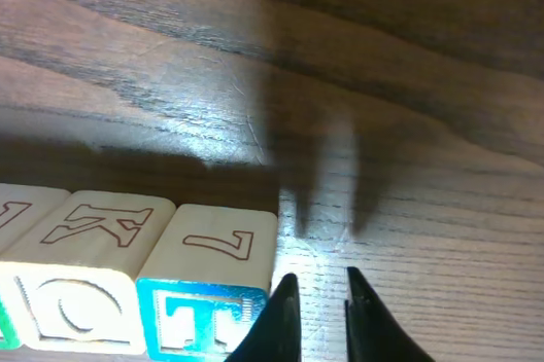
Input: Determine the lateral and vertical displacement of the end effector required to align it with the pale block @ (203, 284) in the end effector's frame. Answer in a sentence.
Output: Relative to where the gripper currently aims, the pale block @ (203, 284) lies 1.0 inches left and 0.6 inches up.
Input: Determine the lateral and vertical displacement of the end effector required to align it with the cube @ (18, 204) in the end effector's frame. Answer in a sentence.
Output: Relative to where the gripper currently aims, the cube @ (18, 204) lies 3.1 inches left and 1.0 inches up.
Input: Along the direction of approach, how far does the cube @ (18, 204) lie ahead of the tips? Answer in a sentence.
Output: For the fingertips to be even with the cube @ (18, 204), the arm must advance 0.3 inches.
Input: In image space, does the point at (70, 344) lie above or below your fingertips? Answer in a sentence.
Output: In the image, the point at (70, 344) is below the fingertips.
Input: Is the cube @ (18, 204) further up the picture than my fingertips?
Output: Yes.
